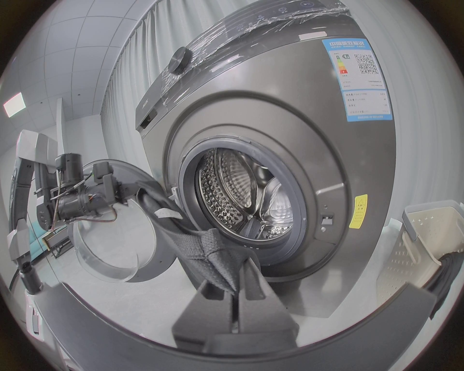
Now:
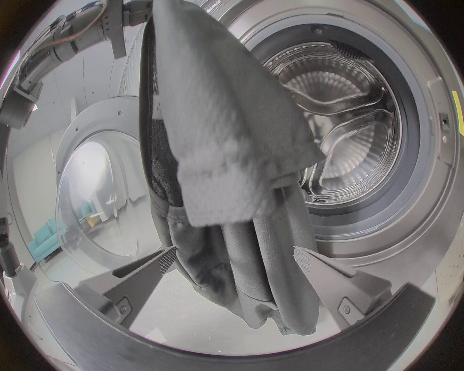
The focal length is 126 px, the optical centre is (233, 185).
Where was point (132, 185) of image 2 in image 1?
[128, 223]
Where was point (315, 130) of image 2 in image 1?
[262, 174]
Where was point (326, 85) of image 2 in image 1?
hidden
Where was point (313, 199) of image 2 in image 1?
[262, 224]
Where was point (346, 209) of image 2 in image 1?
[263, 244]
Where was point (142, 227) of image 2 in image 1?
[135, 249]
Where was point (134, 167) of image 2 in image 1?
[129, 213]
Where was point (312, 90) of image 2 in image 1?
hidden
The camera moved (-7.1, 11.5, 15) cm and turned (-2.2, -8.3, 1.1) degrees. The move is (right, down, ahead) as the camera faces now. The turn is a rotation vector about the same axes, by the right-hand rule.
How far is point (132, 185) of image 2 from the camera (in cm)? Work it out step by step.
In image 1: (128, 223)
Lens distortion: too large to triangulate
Estimated depth ≈ 21.7 cm
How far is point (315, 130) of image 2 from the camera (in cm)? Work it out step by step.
In image 1: (262, 174)
Lens distortion: too large to triangulate
Estimated depth ≈ 34.0 cm
